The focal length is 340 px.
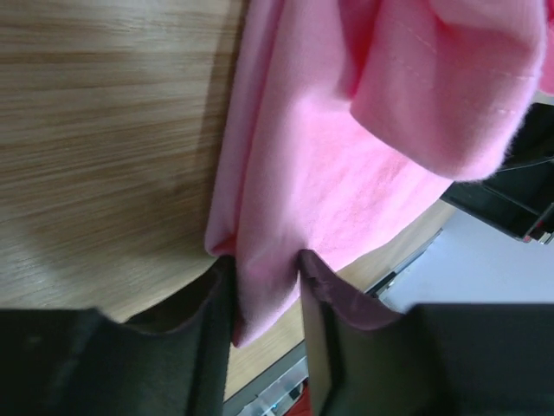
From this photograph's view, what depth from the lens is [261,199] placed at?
108 millimetres

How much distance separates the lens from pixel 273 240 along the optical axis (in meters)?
0.121

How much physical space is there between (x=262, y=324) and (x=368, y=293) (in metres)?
0.504

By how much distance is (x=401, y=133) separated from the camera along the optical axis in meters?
0.095

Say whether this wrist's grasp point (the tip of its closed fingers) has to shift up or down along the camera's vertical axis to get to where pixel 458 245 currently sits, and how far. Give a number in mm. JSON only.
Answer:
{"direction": "down", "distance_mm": 64}

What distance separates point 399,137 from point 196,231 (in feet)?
0.244

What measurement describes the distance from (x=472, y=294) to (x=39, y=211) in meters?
0.895

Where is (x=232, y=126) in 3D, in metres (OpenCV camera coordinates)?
(-0.013, -0.023, 0.094)

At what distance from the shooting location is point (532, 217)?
0.253m

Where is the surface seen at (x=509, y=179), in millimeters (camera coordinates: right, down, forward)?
(174, -23, 253)

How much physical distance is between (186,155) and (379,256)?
38.7 centimetres

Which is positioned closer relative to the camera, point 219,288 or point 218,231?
point 219,288

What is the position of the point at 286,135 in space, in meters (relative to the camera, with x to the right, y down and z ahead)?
(0.002, -0.021, 0.098)

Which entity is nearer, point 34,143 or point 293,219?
point 34,143

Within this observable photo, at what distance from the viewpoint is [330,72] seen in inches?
3.67

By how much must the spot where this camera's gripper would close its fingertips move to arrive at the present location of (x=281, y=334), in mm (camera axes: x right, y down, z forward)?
(7, 109, 200)

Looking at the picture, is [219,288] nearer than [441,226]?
Yes

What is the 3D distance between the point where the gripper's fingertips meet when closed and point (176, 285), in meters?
0.042

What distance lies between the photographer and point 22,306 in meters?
0.090

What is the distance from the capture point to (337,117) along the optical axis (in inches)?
4.46

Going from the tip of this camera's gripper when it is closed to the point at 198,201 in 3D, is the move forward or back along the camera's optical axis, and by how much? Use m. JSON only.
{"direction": "back", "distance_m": 0.038}

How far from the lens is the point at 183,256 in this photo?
12.7 centimetres

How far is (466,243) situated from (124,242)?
813 millimetres

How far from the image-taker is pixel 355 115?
102 millimetres

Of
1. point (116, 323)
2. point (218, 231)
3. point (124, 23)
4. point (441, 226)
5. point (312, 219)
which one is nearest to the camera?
point (116, 323)

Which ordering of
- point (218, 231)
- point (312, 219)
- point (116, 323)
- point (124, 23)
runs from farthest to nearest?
point (312, 219) → point (218, 231) → point (124, 23) → point (116, 323)
